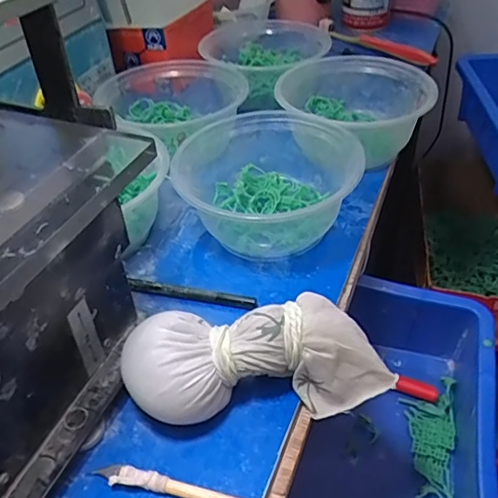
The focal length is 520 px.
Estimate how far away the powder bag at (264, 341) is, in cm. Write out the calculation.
Opposite edges: (122, 382), (373, 347)
Real size ≈ 14.2 cm
Size in pixels = √((373 − 122)² + (382 − 347)²) = 253 px
Depth = focal length × real size / size in pixels = 520 × 14.2 / 253 = 29.2 cm
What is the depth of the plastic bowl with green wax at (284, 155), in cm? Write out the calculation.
Opposite edges: (169, 174), (363, 174)
Real size ≈ 14.9 cm
Size in pixels = 363 − 169 = 194 px
Depth = focal length × real size / size in pixels = 520 × 14.9 / 194 = 39.9 cm
